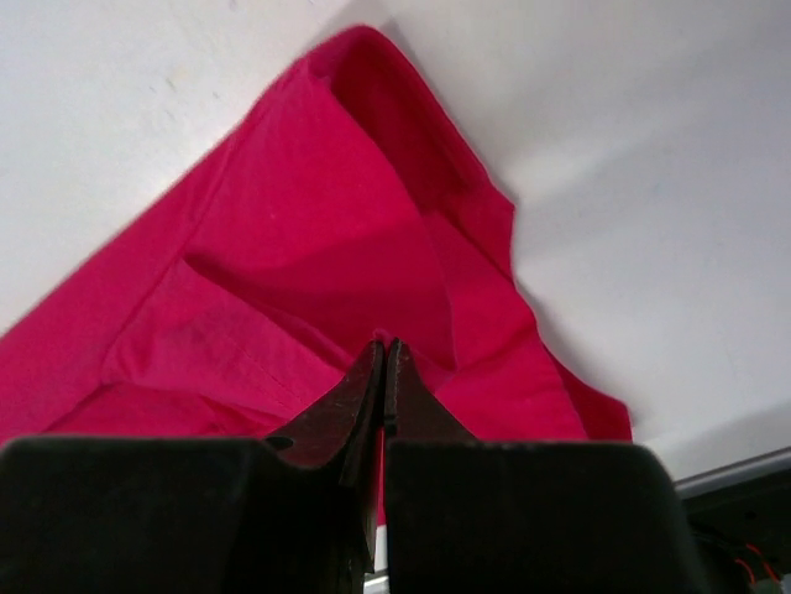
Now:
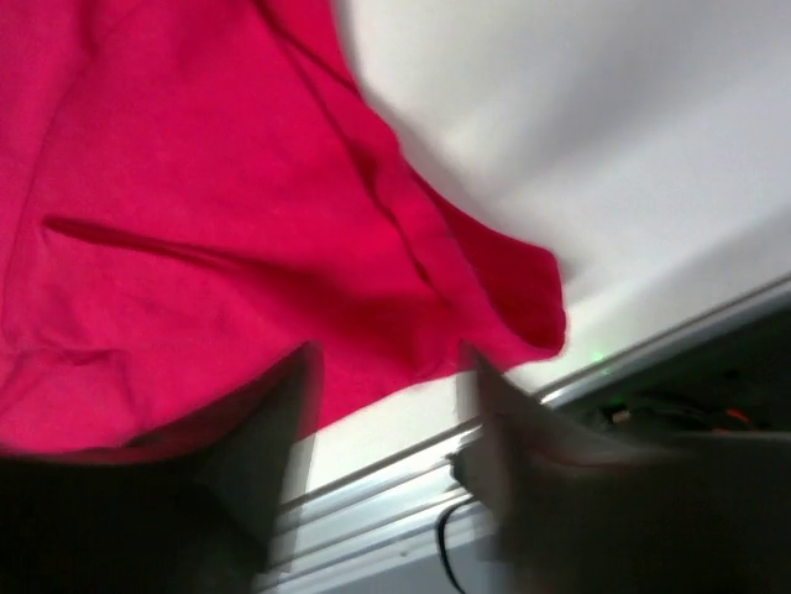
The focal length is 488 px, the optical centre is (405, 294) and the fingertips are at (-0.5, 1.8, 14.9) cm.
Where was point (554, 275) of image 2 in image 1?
[626, 421]
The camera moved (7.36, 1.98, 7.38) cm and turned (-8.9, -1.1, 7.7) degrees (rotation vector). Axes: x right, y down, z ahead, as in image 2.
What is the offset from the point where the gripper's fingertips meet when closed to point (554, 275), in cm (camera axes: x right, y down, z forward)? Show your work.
Match in image 1: (626, 421)
Lens distortion: small
With the camera's turn undone = (626, 421) rotated by (8.9, 1.1, -7.7) degrees = (642, 313)
Shift in x = 642 - 554 = 88 px
Pixels from centre = 642 - 405 = 237 px
Depth = (focal length × move right - pixels from centre × move ahead) / shift = (488 × 7.36 - 237 × 7.38) / 88 = (3591.68 - 1749.06) / 88 = 1842.62 / 88 = 20.9 cm
Right of the camera = (x - centre x) × depth / focal length = (554 - 405) × 20.9 / 488 = 6.4 cm
Down from the camera = (y - centre y) × depth / focal length = (275 - 294) × 20.9 / 488 = -0.8 cm
Offset = (right, down, depth) - fingertips = (6.4, -0.8, 20.9) - (-0.5, 1.8, 14.9) = (6.9, -2.6, 6.0) cm
Between the fingers? no
